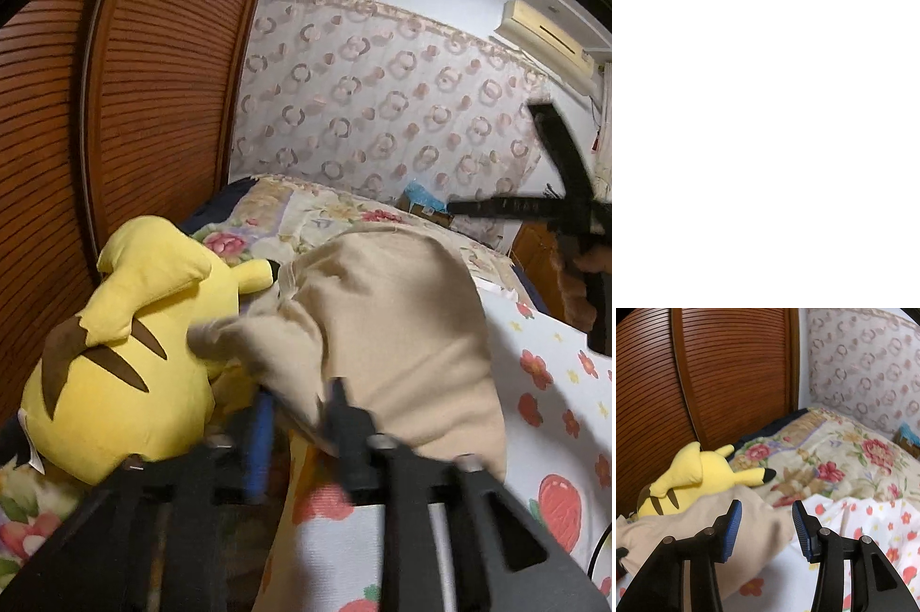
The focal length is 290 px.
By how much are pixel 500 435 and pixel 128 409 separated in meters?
0.28

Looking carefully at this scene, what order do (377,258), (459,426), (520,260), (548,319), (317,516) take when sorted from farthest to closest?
(520,260) > (548,319) > (377,258) > (459,426) > (317,516)

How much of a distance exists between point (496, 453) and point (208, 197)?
1.04 m

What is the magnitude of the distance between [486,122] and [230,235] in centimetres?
179.6

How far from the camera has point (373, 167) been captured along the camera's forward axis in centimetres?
167.5

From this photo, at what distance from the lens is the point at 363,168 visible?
169.0 centimetres

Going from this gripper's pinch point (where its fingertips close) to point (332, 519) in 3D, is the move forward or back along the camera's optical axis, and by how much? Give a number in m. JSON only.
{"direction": "back", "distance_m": 0.027}

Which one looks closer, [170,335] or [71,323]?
[71,323]

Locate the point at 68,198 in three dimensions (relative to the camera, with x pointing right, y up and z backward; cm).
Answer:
(-41.6, 19.5, -35.6)

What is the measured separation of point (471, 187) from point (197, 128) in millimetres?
1711

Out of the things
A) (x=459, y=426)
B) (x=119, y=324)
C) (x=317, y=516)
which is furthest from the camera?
(x=119, y=324)

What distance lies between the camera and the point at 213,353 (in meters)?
0.12

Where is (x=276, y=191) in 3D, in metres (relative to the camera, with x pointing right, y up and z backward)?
(-0.105, 0.415, -0.992)

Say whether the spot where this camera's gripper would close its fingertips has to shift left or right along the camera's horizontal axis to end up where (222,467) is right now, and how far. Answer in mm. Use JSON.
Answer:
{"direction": "left", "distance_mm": 19}

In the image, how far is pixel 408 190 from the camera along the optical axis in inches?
66.57

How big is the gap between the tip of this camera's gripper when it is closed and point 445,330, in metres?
0.10

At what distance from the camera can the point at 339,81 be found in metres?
1.35

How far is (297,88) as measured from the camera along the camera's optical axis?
140.8 cm

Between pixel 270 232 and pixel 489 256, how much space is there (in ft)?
3.42

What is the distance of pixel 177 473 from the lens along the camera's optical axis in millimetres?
60

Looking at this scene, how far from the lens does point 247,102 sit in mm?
1493

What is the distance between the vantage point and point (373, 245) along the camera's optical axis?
211 millimetres

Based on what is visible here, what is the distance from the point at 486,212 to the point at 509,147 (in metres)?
1.91

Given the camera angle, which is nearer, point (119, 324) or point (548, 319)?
point (119, 324)

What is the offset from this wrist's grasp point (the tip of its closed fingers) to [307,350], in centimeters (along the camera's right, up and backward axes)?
(0.3, 1.9, -0.2)

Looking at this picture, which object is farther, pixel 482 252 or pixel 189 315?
pixel 482 252

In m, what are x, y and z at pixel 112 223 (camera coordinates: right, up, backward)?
(-0.395, 0.174, -0.483)
